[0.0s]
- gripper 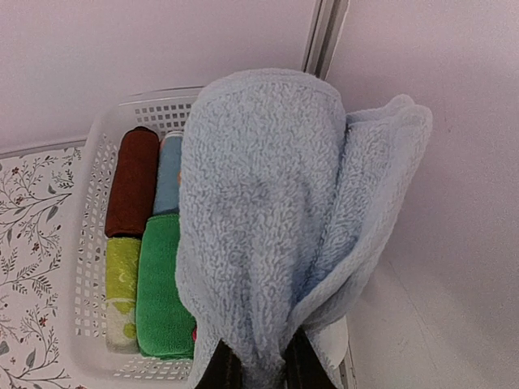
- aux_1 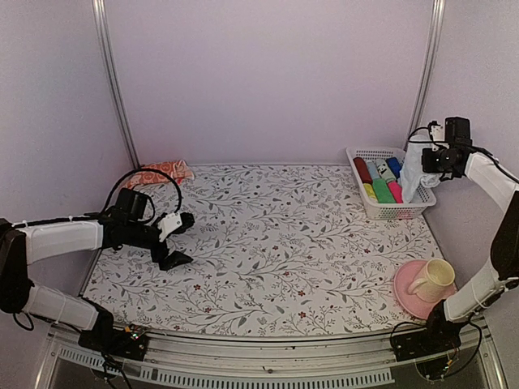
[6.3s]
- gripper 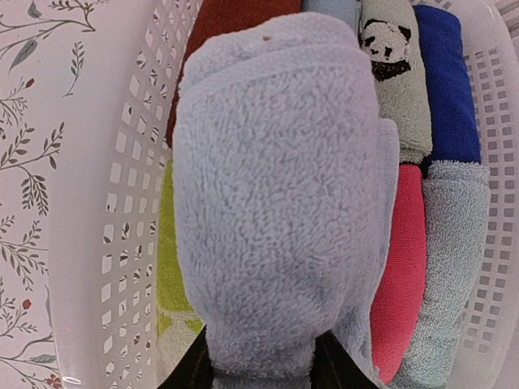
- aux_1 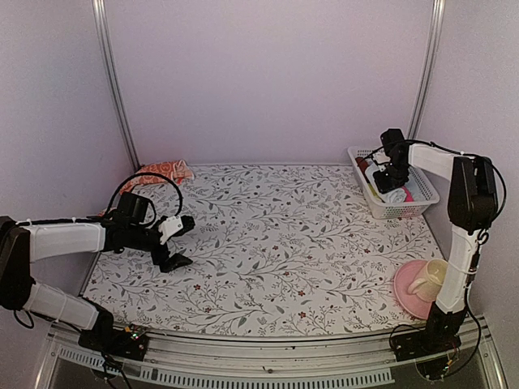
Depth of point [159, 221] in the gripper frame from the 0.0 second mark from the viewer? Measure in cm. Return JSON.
{"answer_cm": 29.0}
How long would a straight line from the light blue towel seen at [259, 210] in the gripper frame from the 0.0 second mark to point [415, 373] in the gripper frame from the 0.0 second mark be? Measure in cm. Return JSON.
{"answer_cm": 25.0}
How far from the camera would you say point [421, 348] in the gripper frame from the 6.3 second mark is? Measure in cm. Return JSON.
{"answer_cm": 14.1}
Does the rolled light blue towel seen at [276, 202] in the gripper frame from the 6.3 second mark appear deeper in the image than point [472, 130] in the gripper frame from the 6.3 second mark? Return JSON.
{"answer": false}
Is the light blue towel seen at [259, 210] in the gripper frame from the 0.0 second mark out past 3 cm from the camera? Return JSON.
{"answer": true}
